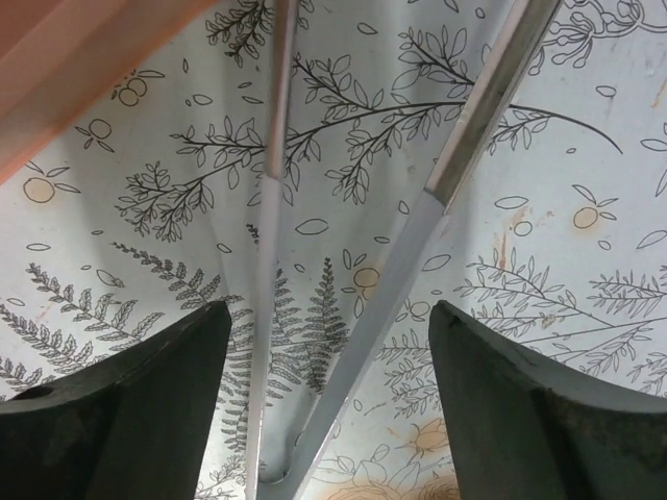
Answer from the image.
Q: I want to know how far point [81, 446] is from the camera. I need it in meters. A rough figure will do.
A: 0.06 m
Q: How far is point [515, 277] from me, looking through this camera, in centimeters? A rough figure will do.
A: 16 cm
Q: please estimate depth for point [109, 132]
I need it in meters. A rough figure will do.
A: 0.13 m
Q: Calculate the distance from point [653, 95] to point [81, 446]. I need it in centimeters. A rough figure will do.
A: 17 cm
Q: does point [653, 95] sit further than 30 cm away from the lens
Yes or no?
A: no
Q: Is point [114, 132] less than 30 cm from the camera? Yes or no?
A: yes
